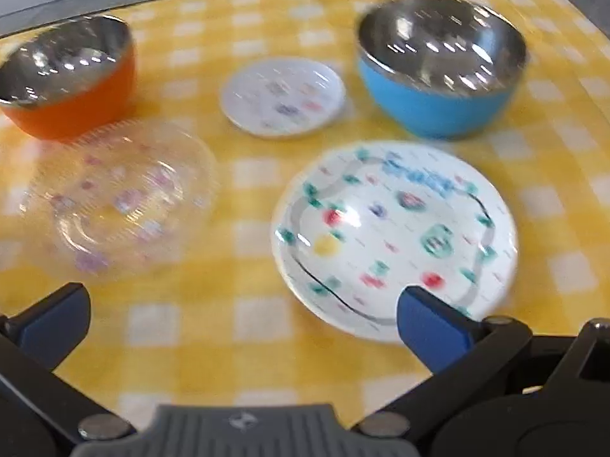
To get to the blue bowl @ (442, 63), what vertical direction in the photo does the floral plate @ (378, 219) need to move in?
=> Up
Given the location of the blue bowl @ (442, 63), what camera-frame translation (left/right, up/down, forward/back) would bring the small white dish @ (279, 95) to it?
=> Right 12.1 cm, up 1.9 cm, back 5.3 cm
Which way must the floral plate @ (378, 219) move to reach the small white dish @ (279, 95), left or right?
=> Left
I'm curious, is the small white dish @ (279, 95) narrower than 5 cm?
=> No
